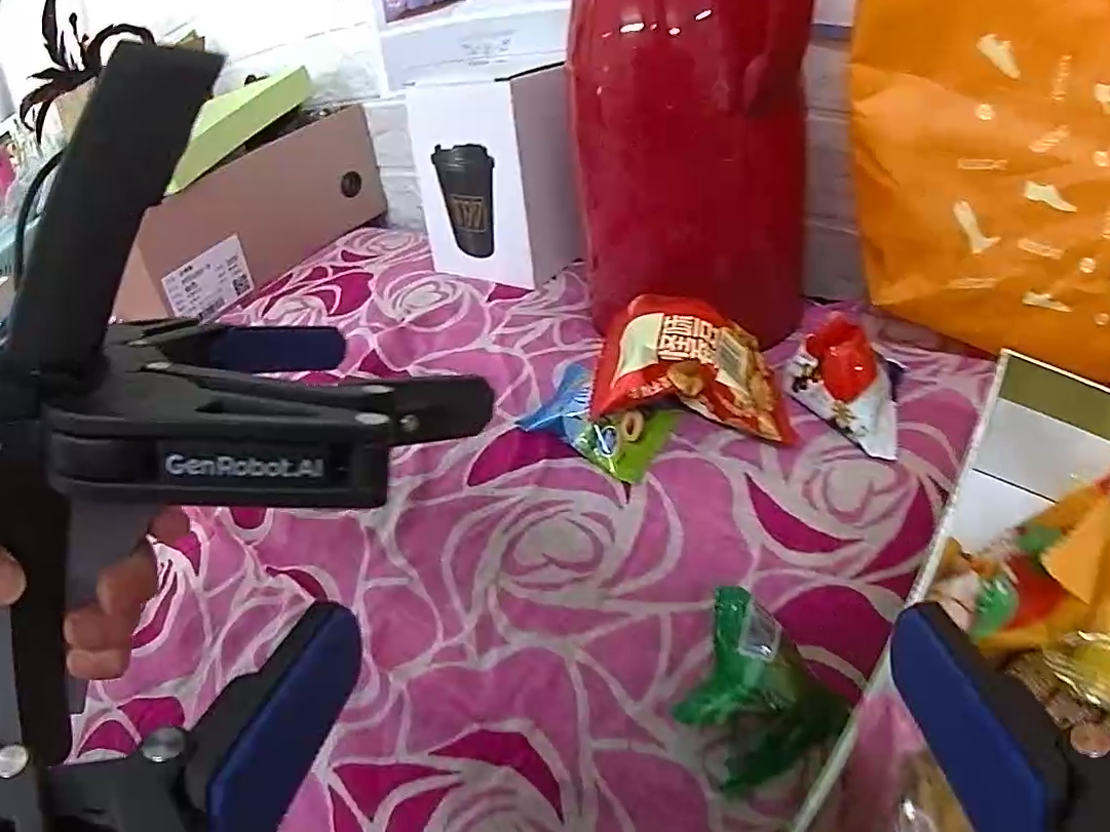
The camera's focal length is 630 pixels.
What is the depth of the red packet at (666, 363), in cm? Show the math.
Actual size ≈ 8.3 cm
Edges: (600, 355), (774, 376)
Size in the image = √((774 − 600)² + (376 − 355)²) = 175 px
Distance from the camera = focal length × actual size / size in the image = 630 × 8.3 / 175 = 29.9 cm
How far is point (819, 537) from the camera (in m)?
0.247
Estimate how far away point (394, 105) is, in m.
0.496
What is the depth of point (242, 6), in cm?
48.3
